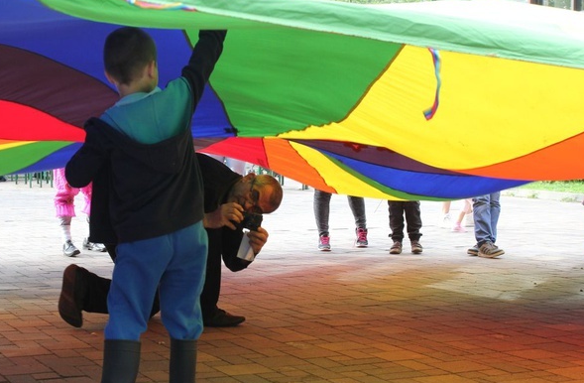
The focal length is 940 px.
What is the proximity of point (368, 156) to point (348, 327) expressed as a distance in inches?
53.6

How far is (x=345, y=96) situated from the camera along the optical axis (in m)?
5.21

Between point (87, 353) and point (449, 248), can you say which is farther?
point (449, 248)

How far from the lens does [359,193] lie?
25.6 ft

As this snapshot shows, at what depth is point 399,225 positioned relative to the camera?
10.1m

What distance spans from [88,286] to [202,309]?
2.62ft

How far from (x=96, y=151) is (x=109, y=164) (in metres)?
0.09

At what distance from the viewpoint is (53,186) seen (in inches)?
946

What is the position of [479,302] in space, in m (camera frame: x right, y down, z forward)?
(1.38, 0.82, 6.91)

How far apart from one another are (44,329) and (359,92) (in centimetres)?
234

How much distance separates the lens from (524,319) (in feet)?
20.3

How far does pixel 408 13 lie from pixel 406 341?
2.22 meters

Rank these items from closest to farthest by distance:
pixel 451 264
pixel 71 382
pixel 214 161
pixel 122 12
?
pixel 122 12 → pixel 71 382 → pixel 214 161 → pixel 451 264

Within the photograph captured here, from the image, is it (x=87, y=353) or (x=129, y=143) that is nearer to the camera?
(x=129, y=143)

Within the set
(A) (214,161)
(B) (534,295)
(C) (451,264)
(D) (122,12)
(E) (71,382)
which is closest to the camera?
(D) (122,12)

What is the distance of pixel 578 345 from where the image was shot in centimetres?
537

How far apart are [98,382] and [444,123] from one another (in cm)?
235

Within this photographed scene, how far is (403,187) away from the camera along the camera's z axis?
24.1ft

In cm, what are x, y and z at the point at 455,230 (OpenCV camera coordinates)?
(219, 52, 1254)

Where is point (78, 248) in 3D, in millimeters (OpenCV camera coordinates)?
(-2313, 619, 10141)

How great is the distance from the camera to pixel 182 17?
3.57 metres

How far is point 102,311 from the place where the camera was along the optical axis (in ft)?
17.3

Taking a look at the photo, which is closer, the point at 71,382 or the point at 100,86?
the point at 71,382
